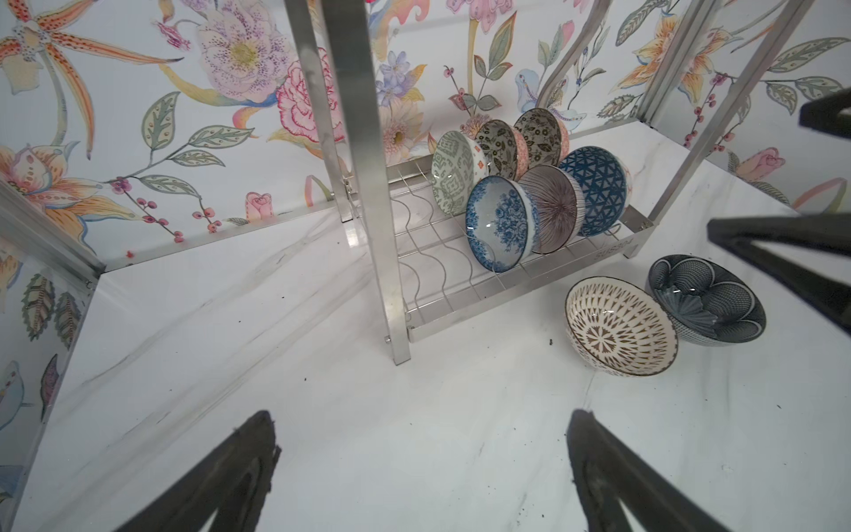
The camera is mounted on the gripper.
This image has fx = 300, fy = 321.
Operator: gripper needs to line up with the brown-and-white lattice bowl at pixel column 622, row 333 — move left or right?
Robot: Right.
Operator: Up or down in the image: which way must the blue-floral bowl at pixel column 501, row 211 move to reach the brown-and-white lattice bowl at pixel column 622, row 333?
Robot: Down.
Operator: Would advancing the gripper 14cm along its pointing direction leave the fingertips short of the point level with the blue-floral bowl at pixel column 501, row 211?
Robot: Yes.
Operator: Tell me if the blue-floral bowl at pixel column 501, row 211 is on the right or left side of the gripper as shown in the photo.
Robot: Right.
